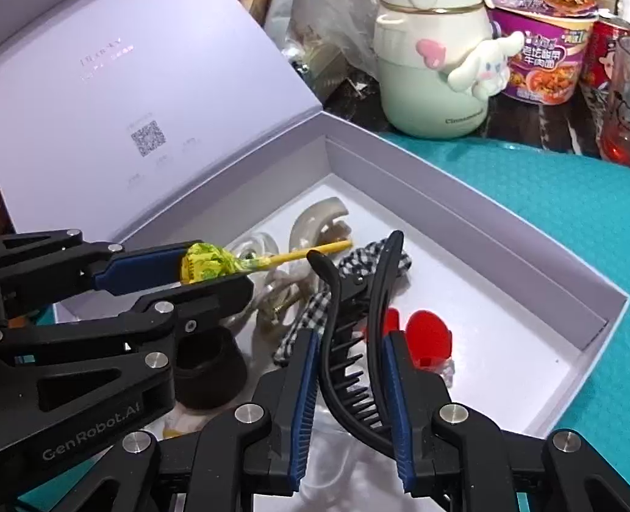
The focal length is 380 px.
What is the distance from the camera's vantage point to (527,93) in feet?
1.02

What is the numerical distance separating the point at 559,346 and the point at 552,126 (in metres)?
0.24

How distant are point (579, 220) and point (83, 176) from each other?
1.063ft

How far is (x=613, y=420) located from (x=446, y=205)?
0.497 ft

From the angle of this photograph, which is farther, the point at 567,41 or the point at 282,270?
the point at 567,41

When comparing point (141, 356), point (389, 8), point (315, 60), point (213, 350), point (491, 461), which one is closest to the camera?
point (491, 461)

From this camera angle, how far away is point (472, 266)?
204 mm

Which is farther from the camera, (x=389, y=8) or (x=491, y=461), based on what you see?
(x=389, y=8)

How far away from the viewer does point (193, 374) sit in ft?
0.54

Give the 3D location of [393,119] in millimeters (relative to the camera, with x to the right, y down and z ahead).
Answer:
(67, -118, 305)

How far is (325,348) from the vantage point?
4.42 inches

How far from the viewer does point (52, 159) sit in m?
0.20

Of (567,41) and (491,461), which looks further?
(567,41)

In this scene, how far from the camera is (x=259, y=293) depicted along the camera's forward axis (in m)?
0.19

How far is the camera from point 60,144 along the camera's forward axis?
202 millimetres

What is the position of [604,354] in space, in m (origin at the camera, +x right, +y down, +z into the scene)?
(0.155, 0.056, 0.155)

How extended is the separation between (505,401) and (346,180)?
0.603 feet

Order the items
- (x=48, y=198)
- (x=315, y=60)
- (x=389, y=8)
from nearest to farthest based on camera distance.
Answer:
1. (x=48, y=198)
2. (x=389, y=8)
3. (x=315, y=60)

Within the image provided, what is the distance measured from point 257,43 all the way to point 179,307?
20.1 cm

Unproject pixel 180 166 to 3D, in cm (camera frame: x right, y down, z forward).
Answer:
(-8.5, -5.5, 21.9)

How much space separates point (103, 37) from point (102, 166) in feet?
0.35

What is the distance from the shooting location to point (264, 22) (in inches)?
12.19

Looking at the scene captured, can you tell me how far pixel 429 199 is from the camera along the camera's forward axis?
0.20 meters
